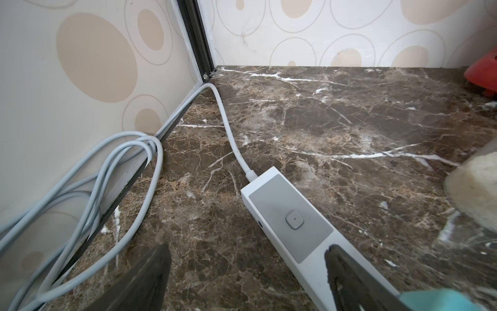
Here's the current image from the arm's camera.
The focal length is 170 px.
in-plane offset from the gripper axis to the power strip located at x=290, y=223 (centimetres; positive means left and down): [-3.6, 2.2]
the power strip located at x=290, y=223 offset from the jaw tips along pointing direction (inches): 1.6
